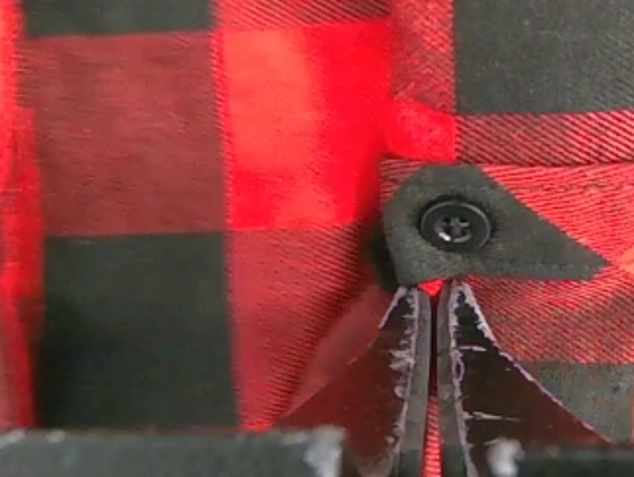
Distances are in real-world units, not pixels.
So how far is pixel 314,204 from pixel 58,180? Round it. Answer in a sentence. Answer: I get 0.05 metres.
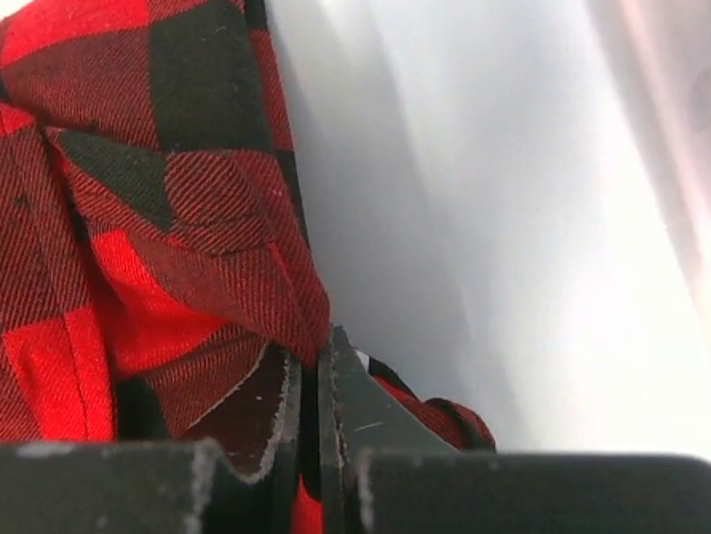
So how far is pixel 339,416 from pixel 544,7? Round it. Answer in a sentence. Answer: I get 0.14 metres.
